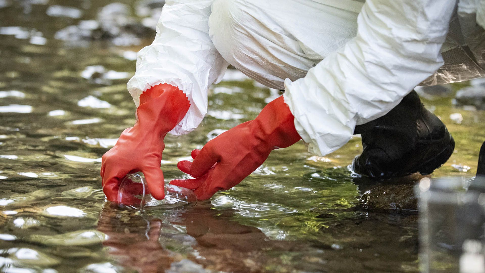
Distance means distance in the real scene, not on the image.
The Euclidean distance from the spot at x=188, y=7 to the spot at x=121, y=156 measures 0.32 m.
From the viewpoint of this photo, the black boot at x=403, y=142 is 1.47 m away.
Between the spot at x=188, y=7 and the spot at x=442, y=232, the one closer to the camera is the spot at x=442, y=232.
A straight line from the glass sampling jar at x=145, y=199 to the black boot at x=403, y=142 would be 0.51 m long.
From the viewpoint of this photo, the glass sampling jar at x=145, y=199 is 1.31 m away.
